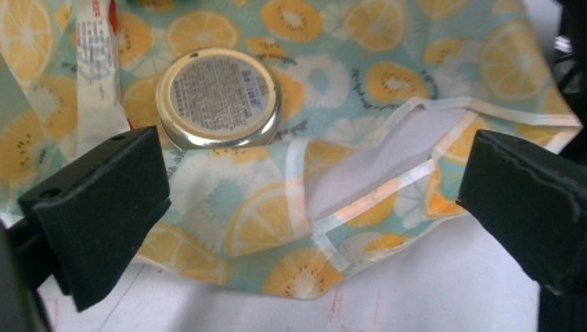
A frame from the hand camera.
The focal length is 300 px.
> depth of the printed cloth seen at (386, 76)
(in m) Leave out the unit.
0.221
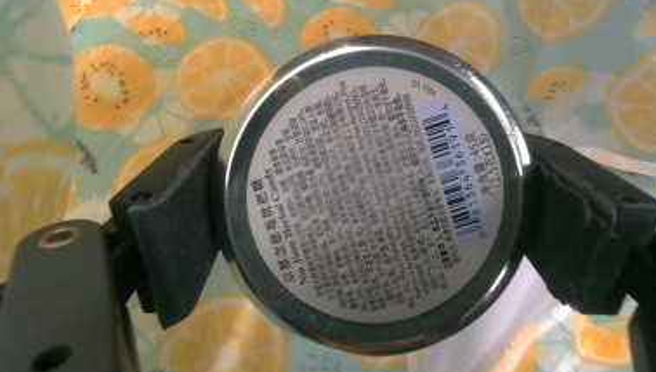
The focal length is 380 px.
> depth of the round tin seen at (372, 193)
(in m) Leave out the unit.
0.075
